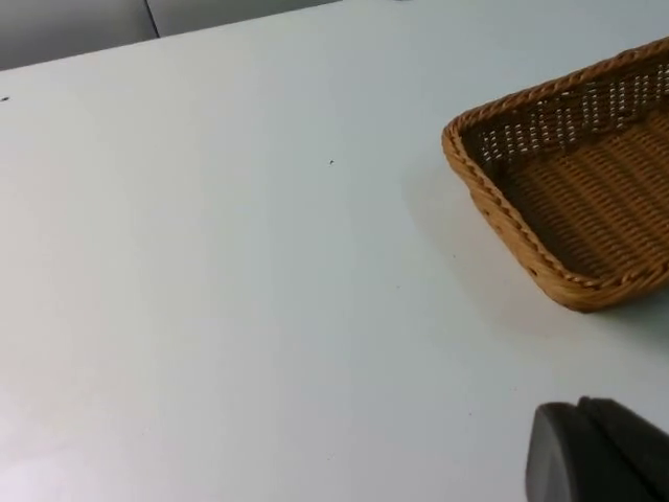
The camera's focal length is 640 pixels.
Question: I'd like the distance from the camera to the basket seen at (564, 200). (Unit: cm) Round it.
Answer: It's about 52cm away.

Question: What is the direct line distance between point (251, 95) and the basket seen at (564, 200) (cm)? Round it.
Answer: Around 33cm, point to point.

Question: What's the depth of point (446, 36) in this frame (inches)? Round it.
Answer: Depth: 27in.

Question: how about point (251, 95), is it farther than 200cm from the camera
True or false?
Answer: False.

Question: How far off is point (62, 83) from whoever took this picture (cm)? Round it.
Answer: Point (62, 83) sits about 70cm away.

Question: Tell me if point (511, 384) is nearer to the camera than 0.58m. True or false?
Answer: True.

